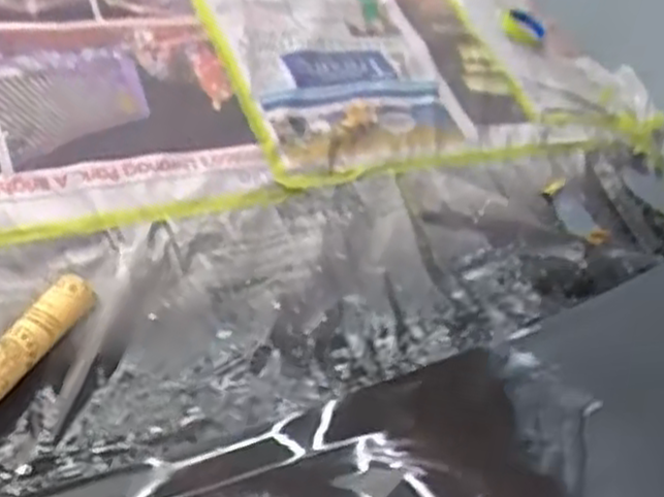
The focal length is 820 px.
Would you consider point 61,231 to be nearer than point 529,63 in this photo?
Yes

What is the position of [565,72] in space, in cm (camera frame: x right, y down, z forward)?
(31.5, -23.8, 111.0)

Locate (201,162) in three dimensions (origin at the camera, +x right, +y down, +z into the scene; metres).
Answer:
(-0.139, -0.092, 0.884)

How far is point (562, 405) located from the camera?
2.535 feet

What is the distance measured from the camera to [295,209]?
0.923 m

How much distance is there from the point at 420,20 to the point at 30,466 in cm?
67.9

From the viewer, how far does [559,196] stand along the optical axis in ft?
3.374

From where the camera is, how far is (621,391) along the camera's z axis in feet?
2.832

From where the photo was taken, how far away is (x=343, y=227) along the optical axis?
94.8 centimetres

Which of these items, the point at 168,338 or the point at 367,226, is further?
the point at 367,226

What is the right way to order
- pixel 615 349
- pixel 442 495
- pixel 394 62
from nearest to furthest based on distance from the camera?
pixel 442 495 → pixel 615 349 → pixel 394 62

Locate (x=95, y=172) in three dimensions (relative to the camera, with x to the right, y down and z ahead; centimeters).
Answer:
(-24.2, -7.8, 84.6)

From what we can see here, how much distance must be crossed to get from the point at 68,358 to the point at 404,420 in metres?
0.305

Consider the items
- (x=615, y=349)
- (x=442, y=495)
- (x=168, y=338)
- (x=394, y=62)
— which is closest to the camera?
(x=442, y=495)

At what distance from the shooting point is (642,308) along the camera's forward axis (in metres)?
0.925

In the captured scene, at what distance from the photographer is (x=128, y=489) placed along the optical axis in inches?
26.23

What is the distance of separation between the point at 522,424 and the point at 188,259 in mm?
363

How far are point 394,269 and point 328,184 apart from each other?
0.124m

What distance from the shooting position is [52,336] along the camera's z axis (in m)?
0.720

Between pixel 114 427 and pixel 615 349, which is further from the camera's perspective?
pixel 615 349

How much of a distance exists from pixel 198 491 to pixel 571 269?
21.16 inches

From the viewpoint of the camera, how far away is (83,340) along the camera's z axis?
0.748 meters

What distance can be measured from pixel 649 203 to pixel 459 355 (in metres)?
0.416
